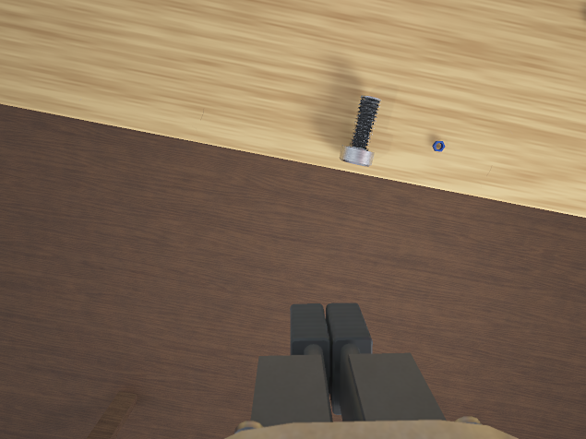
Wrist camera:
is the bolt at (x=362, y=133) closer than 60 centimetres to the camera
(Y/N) Y
